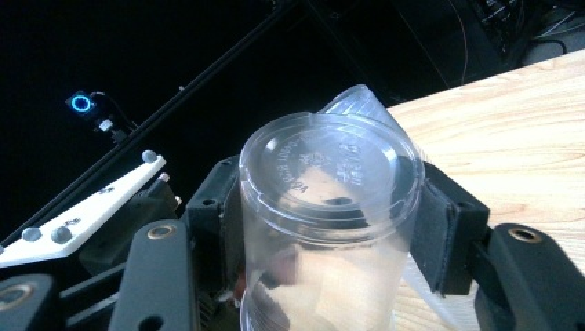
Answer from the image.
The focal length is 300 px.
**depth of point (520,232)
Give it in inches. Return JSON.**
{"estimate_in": 2.7}

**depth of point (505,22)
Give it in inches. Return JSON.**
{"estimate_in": 58.8}

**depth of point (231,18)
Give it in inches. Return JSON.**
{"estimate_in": 49.3}

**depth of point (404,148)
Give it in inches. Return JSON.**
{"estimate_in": 3.4}

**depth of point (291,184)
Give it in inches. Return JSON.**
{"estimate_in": 3.1}

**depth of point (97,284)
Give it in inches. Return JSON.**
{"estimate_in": 3.3}

